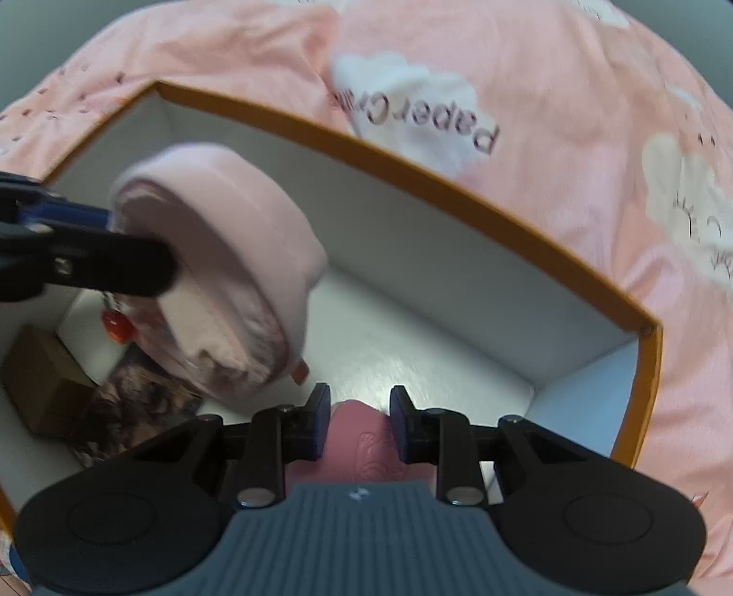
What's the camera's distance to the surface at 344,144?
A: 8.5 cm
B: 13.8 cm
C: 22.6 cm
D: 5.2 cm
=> B
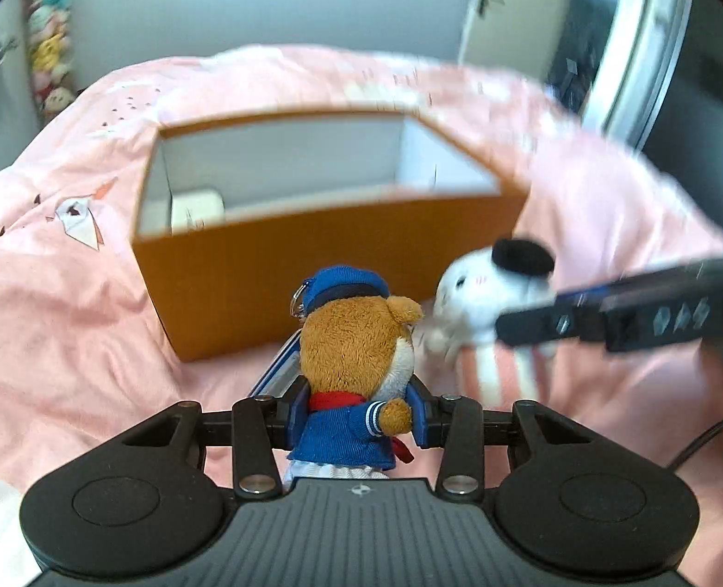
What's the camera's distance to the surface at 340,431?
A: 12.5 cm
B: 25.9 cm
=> A
